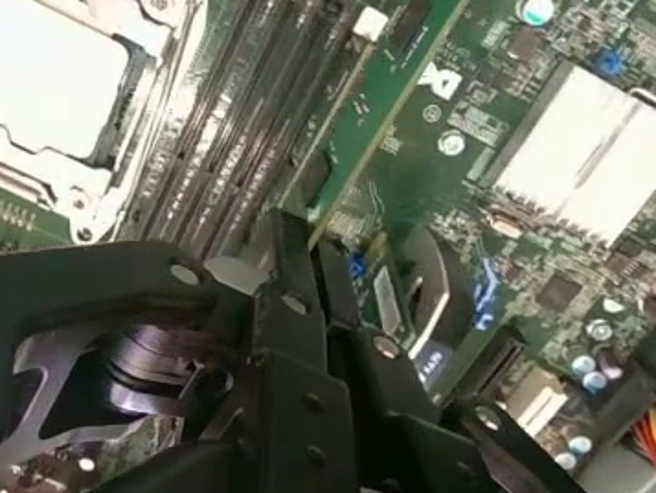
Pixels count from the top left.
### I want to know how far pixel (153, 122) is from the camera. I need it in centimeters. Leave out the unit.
22.5

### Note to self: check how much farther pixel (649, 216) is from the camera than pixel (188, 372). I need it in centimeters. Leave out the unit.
13.3

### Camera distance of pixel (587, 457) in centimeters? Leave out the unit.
28.2

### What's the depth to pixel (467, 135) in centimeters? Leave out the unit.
23.5

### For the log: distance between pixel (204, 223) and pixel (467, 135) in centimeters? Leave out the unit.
8.8

